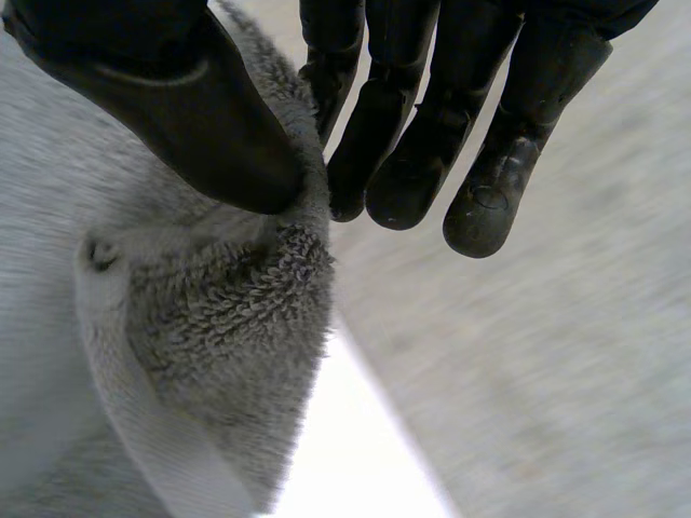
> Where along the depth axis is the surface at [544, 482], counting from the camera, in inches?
About 20.5 inches
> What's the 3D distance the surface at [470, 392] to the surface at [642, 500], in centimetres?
About 21.2 centimetres
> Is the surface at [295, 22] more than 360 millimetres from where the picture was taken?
Yes
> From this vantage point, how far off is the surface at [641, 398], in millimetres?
About 478 millimetres
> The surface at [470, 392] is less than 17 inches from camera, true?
No
